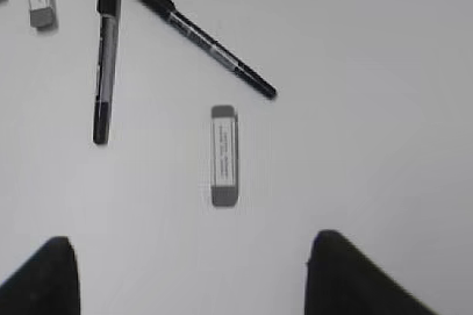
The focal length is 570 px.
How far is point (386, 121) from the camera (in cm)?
37.7
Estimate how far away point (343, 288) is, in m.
0.10
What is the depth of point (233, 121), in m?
0.37
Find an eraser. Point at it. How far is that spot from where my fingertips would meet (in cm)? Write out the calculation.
Where the fingertips would meet: pixel (194, 276), depth ≈ 12.1 cm
Eraser: pixel (224, 155), depth ≈ 36.7 cm
Forward = object depth - fingertip depth = 36.7 - 12.1 = 24.6 cm
Right of the fingertips ≈ 1.7 cm
Down from the fingertips ≈ -2.6 cm
Distance = √(forward² + right² + down²) = √(24.6² + 1.7² + (-2.6)²) = 24.8 cm
